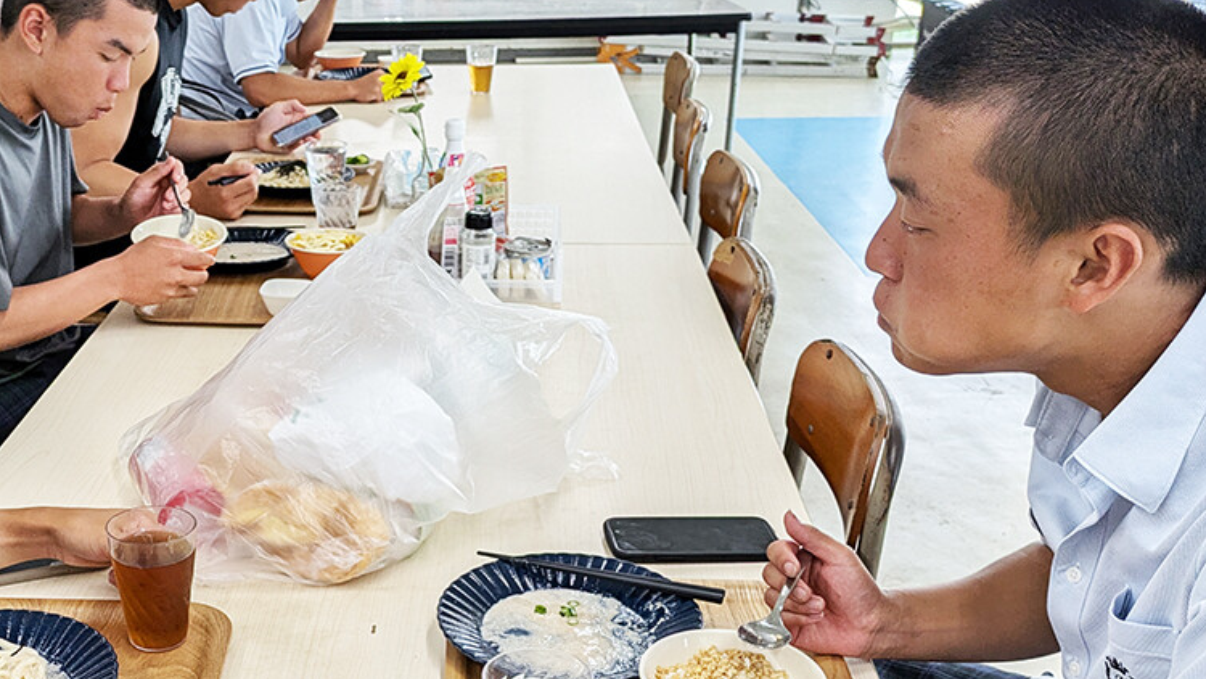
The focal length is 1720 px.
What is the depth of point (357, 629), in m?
1.43
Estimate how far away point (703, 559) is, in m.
1.52
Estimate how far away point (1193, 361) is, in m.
1.20
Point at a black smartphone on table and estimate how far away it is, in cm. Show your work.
Position in the image: (689, 538)
Endpoints: (605, 536), (771, 538)
Apparent size = sqrt((771 - 605)^2 + (538 - 536)^2) = 166 px
Real size ≈ 14.9 cm
Distance from the camera = focal length * real size / apparent size = 1720 * 14.9 / 166 = 154.4 cm
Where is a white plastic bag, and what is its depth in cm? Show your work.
Position in the image: (373, 414)
Endpoints: (150, 502), (597, 322)
Apparent size = sqrt((597 - 150)^2 + (502 - 322)^2) = 482 px
Real size ≈ 44.1 cm
Distance from the camera = focal length * real size / apparent size = 1720 * 44.1 / 482 = 157.4 cm
